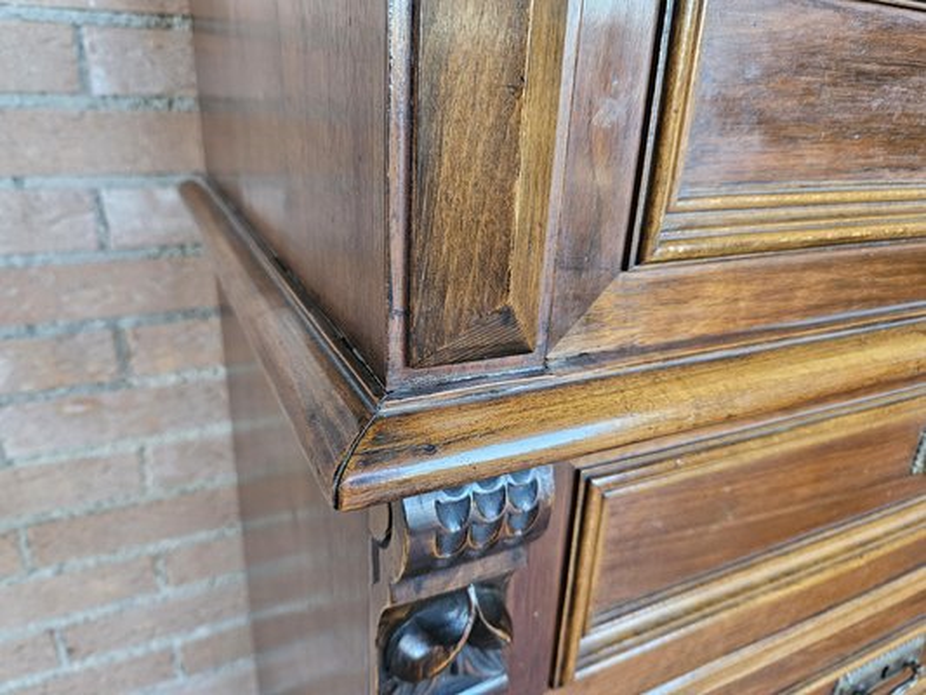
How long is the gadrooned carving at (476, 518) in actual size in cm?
6.8

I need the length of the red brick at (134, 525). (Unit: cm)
20.0

